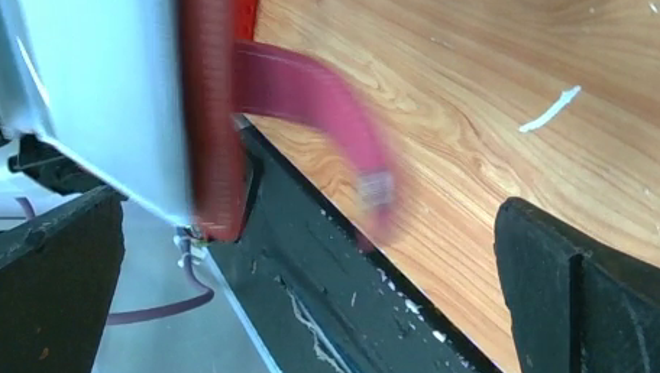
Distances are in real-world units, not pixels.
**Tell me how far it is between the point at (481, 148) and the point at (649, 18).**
About 3.6 in.

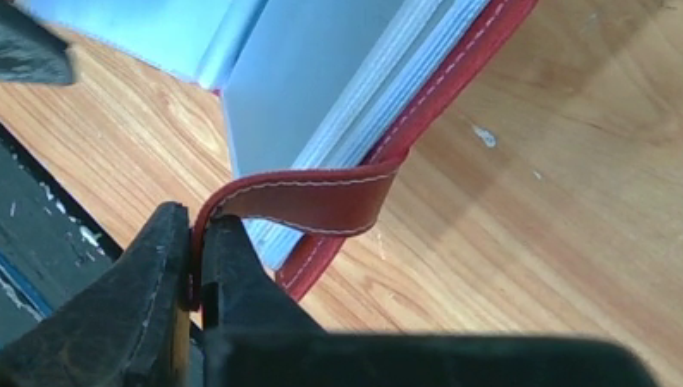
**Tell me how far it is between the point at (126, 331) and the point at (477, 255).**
About 5.6 in.

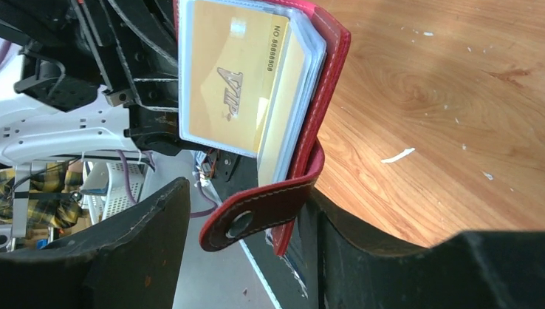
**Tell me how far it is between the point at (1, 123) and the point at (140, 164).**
About 22.9 in.

